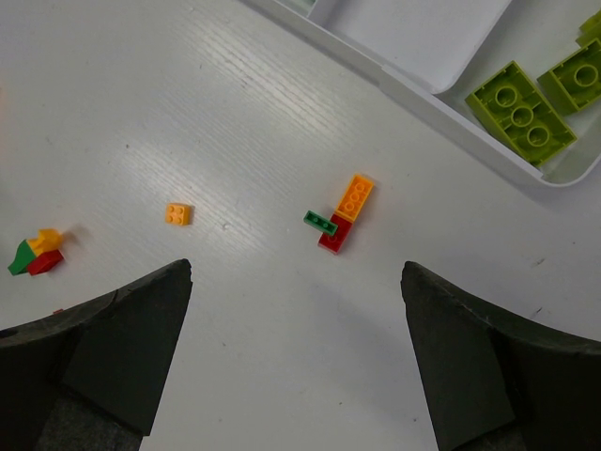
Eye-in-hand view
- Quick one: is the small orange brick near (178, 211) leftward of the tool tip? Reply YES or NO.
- YES
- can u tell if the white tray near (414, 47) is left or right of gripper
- right
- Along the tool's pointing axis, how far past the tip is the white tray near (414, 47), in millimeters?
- 180 millimeters
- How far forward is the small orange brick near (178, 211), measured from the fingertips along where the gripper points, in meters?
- 0.114 meters
